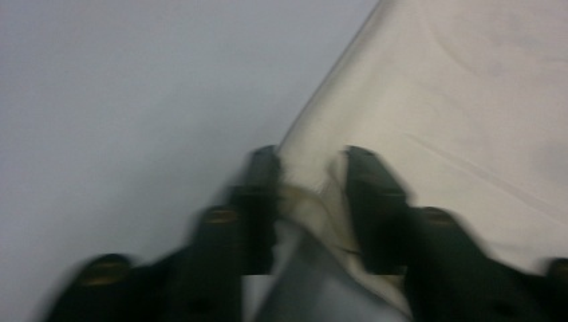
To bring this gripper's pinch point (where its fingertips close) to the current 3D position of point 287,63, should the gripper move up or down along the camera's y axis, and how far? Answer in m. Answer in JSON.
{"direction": "up", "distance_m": 0.052}

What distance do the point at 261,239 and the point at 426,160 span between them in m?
0.079

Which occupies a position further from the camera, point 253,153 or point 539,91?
point 539,91

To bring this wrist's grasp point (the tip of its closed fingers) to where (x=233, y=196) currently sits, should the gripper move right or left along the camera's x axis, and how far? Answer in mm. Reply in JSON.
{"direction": "left", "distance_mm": 24}

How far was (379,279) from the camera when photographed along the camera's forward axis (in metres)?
0.083

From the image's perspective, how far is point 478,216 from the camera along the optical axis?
0.355 feet

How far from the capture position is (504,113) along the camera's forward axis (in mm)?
130

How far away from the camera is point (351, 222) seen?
0.276ft

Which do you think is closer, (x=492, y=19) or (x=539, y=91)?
(x=539, y=91)

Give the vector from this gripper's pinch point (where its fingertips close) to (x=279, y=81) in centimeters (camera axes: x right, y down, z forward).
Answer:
(-1.2, -4.2, 1.8)

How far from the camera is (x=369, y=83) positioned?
13.2 cm

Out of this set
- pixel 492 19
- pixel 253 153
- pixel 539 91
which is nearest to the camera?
pixel 253 153

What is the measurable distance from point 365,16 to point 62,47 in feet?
0.488

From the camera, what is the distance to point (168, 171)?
110mm

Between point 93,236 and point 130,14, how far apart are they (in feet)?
0.362

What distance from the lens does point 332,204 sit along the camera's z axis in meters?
0.091

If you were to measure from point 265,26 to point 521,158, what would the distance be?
130mm

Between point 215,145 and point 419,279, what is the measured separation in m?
0.084

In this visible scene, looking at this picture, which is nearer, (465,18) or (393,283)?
(393,283)

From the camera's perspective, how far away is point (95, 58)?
13.1 cm

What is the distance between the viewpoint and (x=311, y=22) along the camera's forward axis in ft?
0.486

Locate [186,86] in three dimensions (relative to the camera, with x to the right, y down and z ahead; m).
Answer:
(-0.042, -0.032, 0.127)

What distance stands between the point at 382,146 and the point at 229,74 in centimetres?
7.3

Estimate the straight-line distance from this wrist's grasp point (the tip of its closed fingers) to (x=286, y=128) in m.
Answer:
0.022

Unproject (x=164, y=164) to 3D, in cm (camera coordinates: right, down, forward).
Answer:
(-4.6, 0.1, 11.1)

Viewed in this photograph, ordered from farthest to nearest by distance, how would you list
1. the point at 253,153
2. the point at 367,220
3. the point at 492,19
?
the point at 492,19
the point at 253,153
the point at 367,220

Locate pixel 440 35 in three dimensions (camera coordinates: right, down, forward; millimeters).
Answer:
(82, -65, 149)
